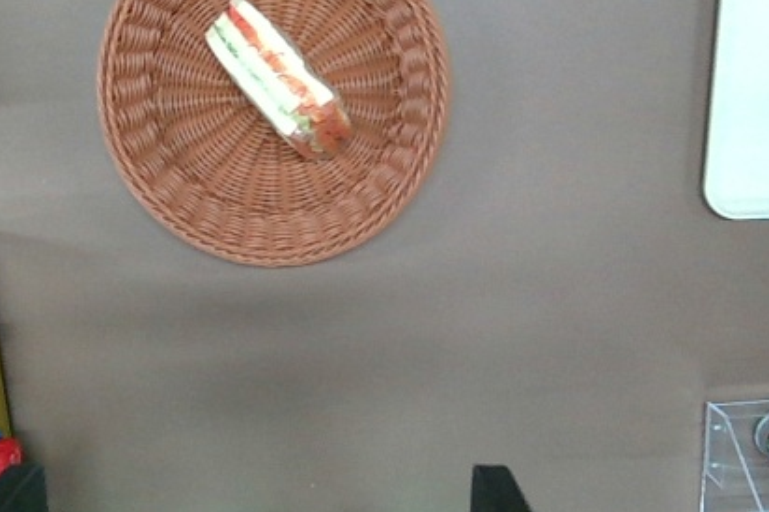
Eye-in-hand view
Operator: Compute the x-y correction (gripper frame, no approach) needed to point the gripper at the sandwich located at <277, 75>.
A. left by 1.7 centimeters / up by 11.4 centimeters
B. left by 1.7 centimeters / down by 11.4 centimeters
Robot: A
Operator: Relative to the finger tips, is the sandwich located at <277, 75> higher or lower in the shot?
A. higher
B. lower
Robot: A
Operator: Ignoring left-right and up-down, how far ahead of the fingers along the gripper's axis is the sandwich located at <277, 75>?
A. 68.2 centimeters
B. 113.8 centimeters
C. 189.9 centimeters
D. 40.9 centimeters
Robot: D
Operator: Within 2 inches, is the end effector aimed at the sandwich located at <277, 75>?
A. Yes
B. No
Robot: B
